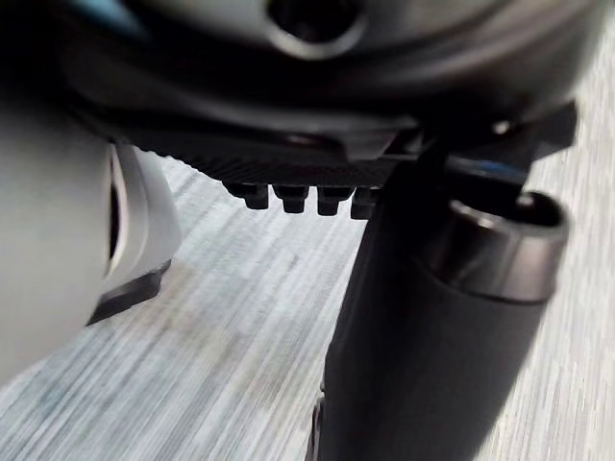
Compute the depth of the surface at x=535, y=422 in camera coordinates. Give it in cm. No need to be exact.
69 cm
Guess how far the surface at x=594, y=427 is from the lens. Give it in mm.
720 mm
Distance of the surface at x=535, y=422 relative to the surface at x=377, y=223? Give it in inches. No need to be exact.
36 in
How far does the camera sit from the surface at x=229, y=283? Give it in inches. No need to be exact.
22 in
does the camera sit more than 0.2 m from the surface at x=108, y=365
yep
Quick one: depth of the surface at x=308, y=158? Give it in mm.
62 mm
